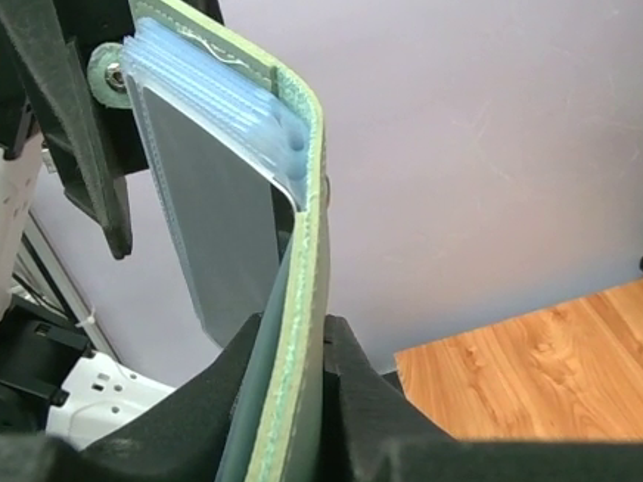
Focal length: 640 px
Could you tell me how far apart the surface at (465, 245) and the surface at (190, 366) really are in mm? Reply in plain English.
Straight line: 374mm.
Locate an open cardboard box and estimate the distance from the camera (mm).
I don't see any open cardboard box in this image.
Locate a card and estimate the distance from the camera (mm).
(199, 64), 133mm
